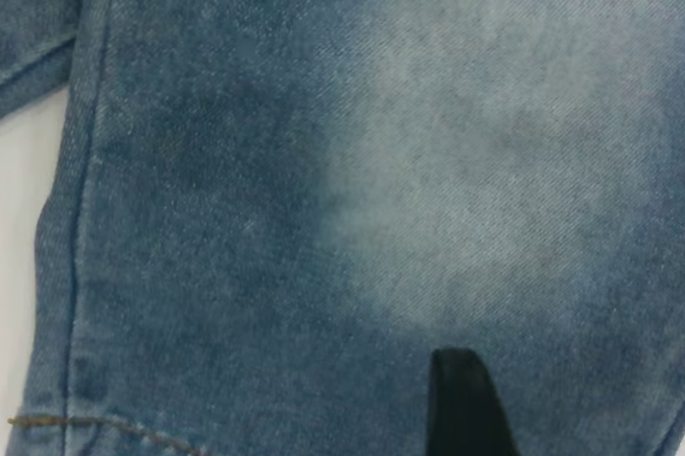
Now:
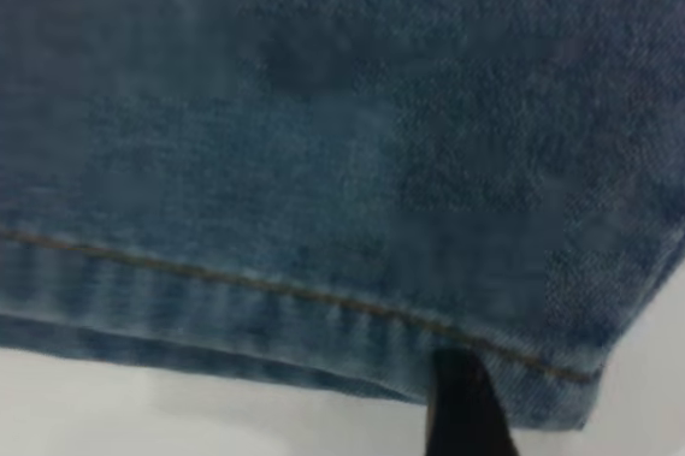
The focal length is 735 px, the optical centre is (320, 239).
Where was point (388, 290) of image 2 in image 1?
out of view
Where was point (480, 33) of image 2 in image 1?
[509, 395]
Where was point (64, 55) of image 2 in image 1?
[265, 352]
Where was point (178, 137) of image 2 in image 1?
[314, 411]
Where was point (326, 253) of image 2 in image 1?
out of view
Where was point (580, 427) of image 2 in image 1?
out of view
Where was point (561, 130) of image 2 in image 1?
out of view
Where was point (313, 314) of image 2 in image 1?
out of view
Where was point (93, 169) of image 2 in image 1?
[255, 418]
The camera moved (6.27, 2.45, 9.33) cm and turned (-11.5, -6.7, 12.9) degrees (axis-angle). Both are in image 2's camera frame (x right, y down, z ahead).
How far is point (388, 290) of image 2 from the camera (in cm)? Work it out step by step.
Same point in image 1: out of view, so can't triangulate
Depth: about 15.9 cm
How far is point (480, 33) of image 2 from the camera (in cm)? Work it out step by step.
Same point in image 1: (509, 395)
Lens distortion: small
With the camera's turn undone = (509, 395) rotated by (11.5, 6.7, -12.9) degrees = (614, 193)
Disparity in y = 193 - 33 = 160 px
Pixels from centre = 193 - 239 = -46 px
Depth = (focal length * move down - pixels from centre * move ahead) / disparity = (735 * 2.45 - (-46) * 9.33) / 160 = (1800.75 - (-429.18)) / 160 = 2229.93 / 160 = 13.9 cm
